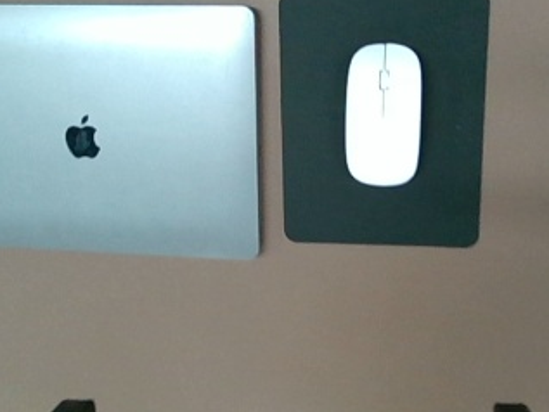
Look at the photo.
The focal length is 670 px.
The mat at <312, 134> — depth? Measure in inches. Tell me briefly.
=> Estimated at 21.6 inches.
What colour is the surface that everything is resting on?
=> The surface is a brownish tan.
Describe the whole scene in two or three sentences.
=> A closed silver laptop with a dark apple logo lies on the left, partly out of the frame. To its right, a white computer mouse sits on a dark mouse pad. Both rest on a plain brownish surface, and two small dark tips show at the bottom edge.
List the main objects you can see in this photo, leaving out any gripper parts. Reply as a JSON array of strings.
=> ["laptop", "mouse", "mouse pad", "table"]
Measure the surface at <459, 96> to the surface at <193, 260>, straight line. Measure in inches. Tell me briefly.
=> It comes to 10.6 inches.
